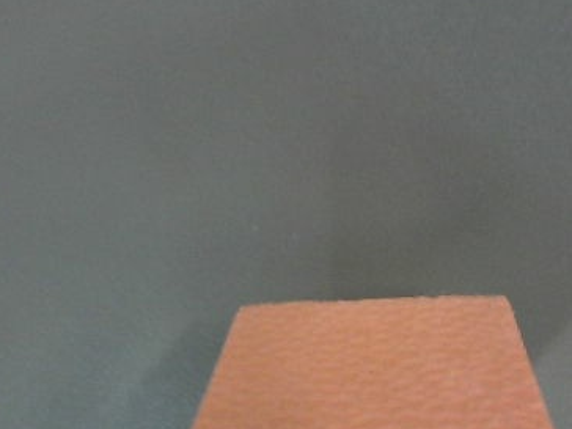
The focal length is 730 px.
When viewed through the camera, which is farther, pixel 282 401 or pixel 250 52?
pixel 250 52

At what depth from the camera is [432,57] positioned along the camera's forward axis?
0.20 meters

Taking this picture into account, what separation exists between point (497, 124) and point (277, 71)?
0.208 feet

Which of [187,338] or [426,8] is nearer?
[426,8]

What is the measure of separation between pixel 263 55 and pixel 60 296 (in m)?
0.10

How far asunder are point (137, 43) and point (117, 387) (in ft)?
0.36

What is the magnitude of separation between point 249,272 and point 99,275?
1.85 inches

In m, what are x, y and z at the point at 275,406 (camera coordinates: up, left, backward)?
(-0.038, 0.002, -0.148)

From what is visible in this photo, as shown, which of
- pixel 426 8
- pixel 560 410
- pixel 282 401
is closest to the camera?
pixel 282 401

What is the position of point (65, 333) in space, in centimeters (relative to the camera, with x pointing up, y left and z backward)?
(-3.8, 7.0, -23.4)

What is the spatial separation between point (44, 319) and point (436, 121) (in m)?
0.14

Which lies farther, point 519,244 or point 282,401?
point 519,244

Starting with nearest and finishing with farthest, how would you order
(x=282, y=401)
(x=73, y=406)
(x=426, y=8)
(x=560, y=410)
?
(x=282, y=401)
(x=426, y=8)
(x=560, y=410)
(x=73, y=406)

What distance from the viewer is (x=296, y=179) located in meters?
0.21

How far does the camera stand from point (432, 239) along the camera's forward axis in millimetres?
209

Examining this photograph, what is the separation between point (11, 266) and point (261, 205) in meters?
0.08

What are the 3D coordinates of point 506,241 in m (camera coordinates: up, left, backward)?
(-0.008, -0.063, -0.206)

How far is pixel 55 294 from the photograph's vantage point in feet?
0.76

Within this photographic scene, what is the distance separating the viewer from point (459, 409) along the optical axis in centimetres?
14.0

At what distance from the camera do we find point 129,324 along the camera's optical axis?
0.23 metres

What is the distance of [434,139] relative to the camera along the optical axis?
20.2 cm

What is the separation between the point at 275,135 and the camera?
0.21m

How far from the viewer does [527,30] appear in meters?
0.19
